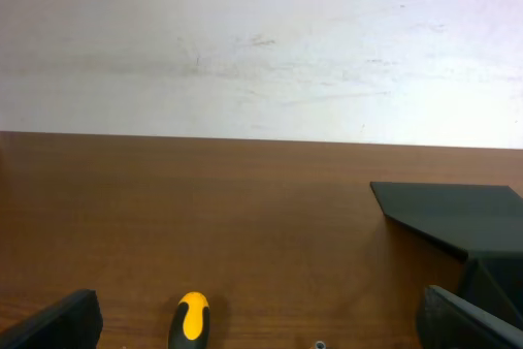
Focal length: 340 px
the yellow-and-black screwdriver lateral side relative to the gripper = left
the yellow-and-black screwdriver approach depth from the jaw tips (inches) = 4.2
